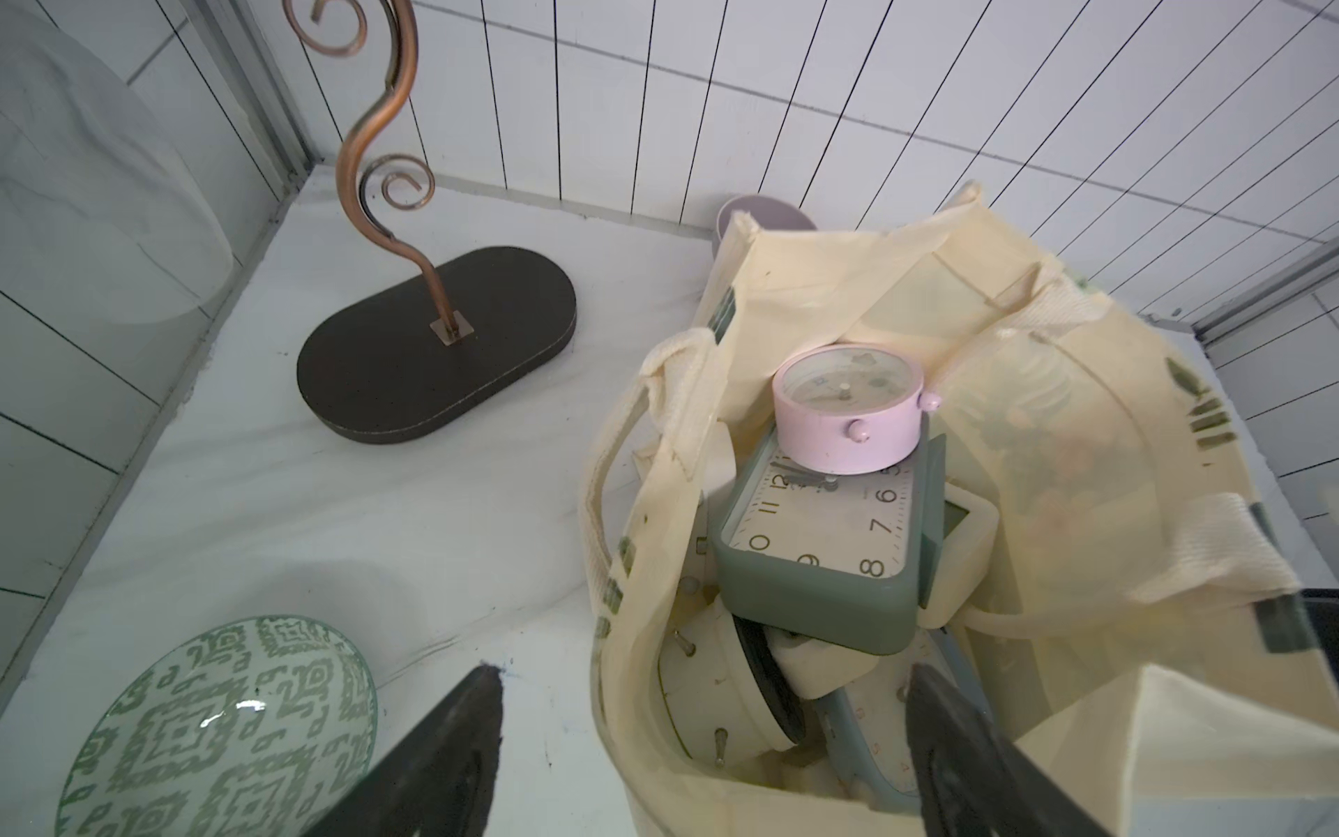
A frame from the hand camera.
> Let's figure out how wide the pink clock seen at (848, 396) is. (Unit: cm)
~8.2 centimetres.
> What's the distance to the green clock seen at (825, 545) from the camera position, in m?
~0.220 metres.
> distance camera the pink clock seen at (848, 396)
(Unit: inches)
~9.8 inches.
